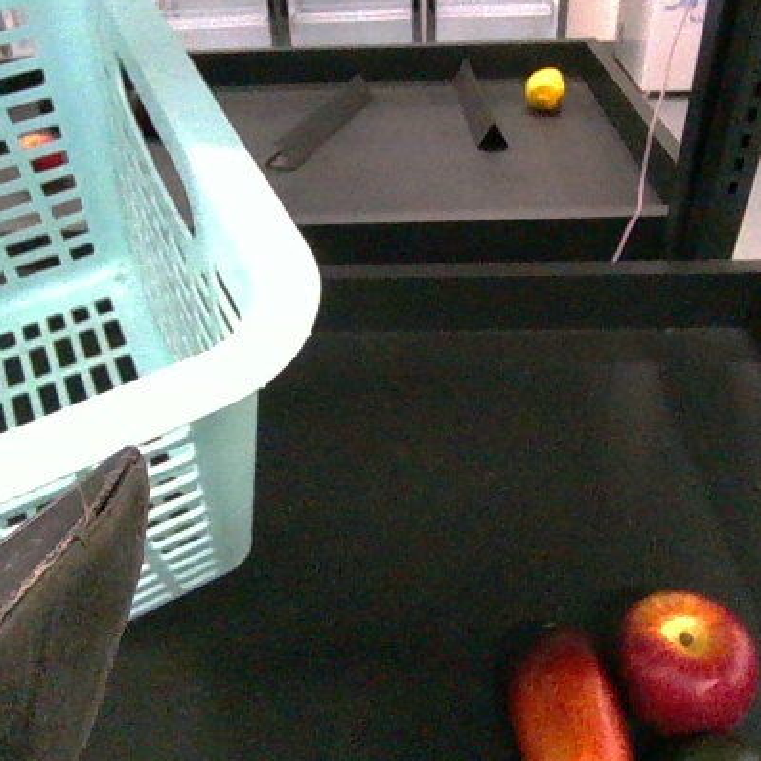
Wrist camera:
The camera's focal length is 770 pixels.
Prompt: If a visual-servo error is the elongated red-and-yellow fruit at pixel <568, 706>'s pixel position minus the red apple's, does the x part of that error point left or right?
Response: left

Prompt: To tow the elongated red-and-yellow fruit at pixel <568, 706> toward the nearer side edge of the picture, do you pull it right?
Response: yes

Prompt: If the hand sits mid-frame, which side of it, right or left, has more room to spare because of the red apple?
Response: left

